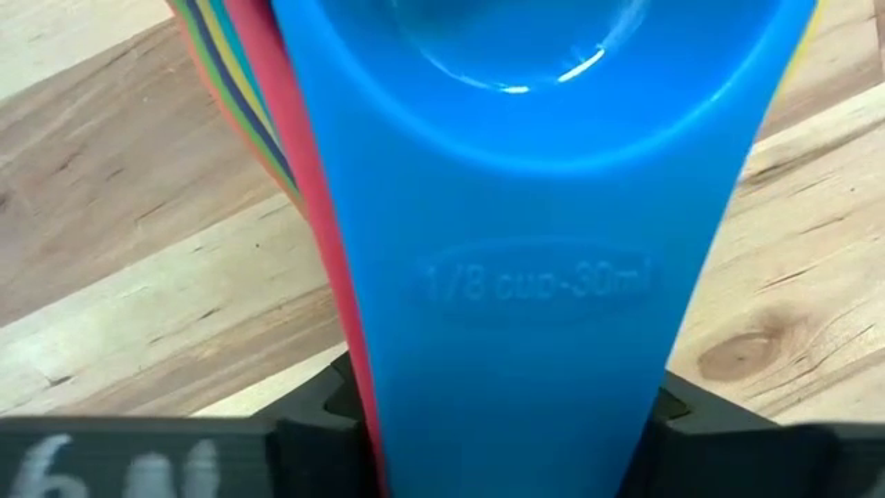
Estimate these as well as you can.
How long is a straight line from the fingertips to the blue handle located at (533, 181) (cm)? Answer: approx. 7.1 cm
